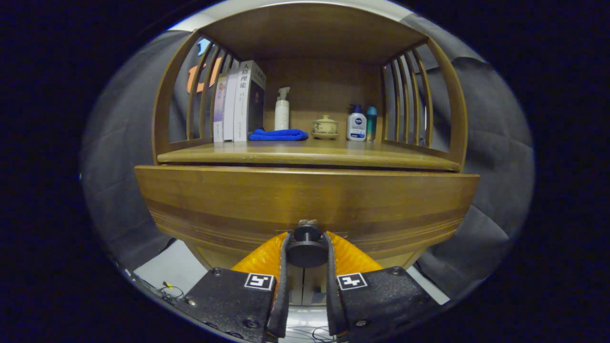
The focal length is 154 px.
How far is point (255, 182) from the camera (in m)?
0.128
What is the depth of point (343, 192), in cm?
13.2
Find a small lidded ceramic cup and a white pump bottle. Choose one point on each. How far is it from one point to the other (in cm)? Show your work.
Small lidded ceramic cup: pixel (325, 126), depth ≈ 41.1 cm
White pump bottle: pixel (281, 110), depth ≈ 42.5 cm
Difference in the image plane ≈ 14.4 cm
Depth difference = 42.5 - 41.1 = 1.4 cm
Distance = √(difference in the image plane² + depth difference²) = √(14.4² + 1.4²) = 14.5 cm
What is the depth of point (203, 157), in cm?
15.0
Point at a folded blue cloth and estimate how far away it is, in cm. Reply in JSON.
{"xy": [278, 135], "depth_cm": 35.8}
